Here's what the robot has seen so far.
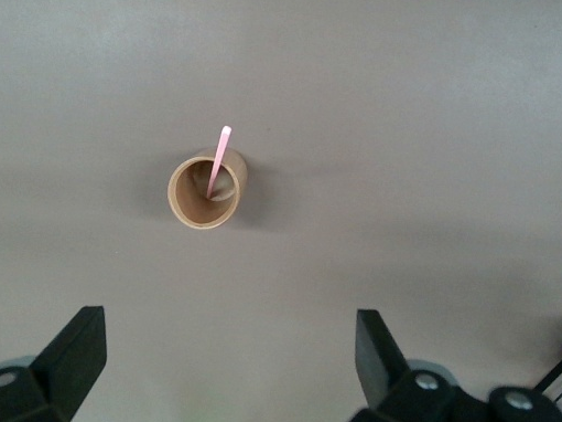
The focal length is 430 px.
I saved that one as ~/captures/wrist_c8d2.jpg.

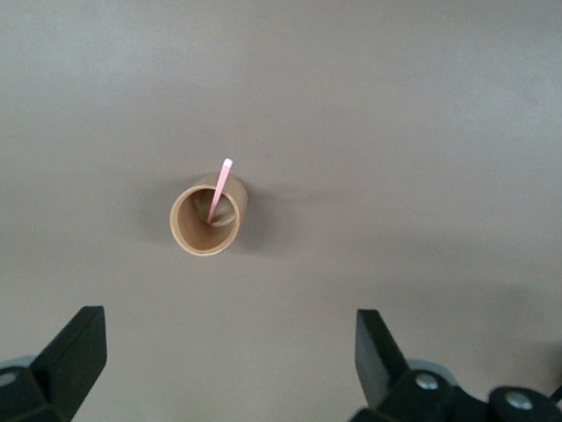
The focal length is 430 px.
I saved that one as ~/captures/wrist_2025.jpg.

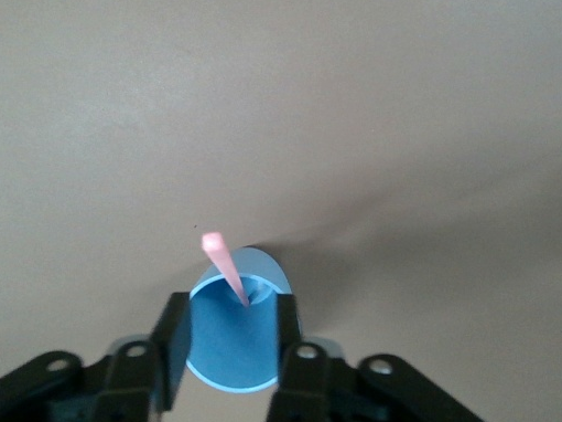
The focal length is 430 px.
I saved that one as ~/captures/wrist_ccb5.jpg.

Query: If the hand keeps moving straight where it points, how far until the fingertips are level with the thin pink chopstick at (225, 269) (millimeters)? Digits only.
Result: 63
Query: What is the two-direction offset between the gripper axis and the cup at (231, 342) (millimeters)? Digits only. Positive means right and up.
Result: -11, -89
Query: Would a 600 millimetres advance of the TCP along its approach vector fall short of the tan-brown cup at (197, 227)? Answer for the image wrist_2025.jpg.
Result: Nope.
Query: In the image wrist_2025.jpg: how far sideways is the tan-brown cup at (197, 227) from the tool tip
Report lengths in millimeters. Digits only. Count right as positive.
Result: -70
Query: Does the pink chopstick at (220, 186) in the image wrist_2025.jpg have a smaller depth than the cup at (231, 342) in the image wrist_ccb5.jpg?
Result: Nope.
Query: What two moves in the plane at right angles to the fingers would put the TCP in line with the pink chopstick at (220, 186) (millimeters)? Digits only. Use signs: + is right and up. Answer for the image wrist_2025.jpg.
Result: -31, 2
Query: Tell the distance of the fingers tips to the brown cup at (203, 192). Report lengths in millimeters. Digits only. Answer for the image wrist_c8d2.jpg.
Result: 419
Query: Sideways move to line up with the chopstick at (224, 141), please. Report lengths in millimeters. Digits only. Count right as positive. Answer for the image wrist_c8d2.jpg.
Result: -23
